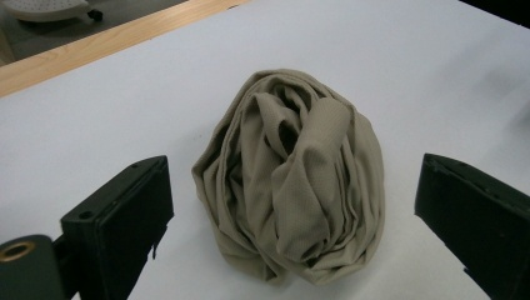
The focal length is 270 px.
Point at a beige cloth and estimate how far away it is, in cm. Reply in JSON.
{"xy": [288, 169], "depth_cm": 10.9}
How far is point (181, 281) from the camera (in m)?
0.183
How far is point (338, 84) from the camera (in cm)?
29.4
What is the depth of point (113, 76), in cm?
30.1
